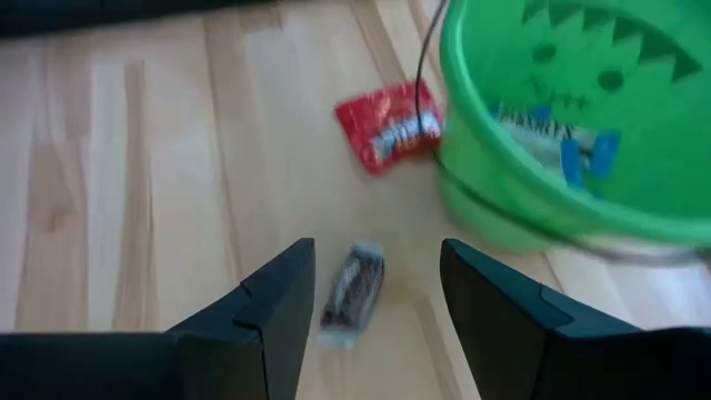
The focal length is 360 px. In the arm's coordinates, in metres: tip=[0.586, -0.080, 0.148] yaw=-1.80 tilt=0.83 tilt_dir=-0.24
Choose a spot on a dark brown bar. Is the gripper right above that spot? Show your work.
Dark brown bar: at (351, 286)
Going straight down, the gripper lands at: (368, 322)
Gap right in the image ≈ -0.011 m
Gap up in the image ≈ 0.021 m
Image right, in the arm's axes = (cos(yaw), sin(yaw)) = (cos(-1.80), sin(-1.80)) = (-0.227, -0.974)
Image up, in the arm's axes = (-sin(yaw), cos(yaw)) = (0.974, -0.227)
Move = gap right × image right + gap up × image up = -0.011 × (-0.227, -0.974) + 0.021 × (0.974, -0.227) = (0.023, 0.006) m
Target = tip + move = (0.586, -0.080) + (0.023, 0.006) = (0.609, -0.074) m
Distance to move = √(0.023² + 0.006²) = 0.024 m
Lined up (within 0.02 m)? 0.024 ≥ 0.02, so no
